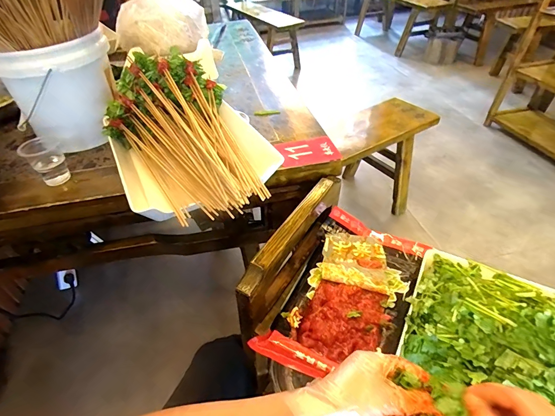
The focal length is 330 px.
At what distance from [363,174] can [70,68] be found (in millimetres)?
1334

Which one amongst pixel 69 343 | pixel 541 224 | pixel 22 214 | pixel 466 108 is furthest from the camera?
pixel 466 108

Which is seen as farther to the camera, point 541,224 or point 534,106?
point 534,106

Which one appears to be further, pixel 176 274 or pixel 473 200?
pixel 473 200

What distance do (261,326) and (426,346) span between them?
8.62 inches

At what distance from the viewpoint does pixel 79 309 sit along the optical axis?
1349mm

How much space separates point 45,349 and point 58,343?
51mm

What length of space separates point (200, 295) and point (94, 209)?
0.746 metres

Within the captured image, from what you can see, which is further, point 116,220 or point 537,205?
point 537,205

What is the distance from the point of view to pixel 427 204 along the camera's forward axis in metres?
1.564

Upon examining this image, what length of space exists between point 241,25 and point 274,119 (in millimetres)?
735

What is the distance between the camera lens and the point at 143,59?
0.539 metres

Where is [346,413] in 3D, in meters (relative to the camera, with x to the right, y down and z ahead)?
(0.059, 0.178, 0.291)

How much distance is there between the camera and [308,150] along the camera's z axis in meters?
0.617

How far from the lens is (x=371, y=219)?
1.594 m

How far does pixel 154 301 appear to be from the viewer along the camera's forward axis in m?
1.271

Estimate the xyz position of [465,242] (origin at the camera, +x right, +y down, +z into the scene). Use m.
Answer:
(0.762, 0.141, 1.428)

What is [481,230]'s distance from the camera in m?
1.441

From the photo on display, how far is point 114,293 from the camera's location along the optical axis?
1332mm

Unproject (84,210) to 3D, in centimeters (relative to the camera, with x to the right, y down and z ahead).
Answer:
(-36.9, 0.5, 59.5)

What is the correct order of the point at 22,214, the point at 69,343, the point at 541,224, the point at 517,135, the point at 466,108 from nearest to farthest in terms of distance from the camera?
the point at 22,214 → the point at 69,343 → the point at 541,224 → the point at 517,135 → the point at 466,108

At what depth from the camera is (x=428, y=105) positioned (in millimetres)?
2301

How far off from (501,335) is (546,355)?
4.1 centimetres
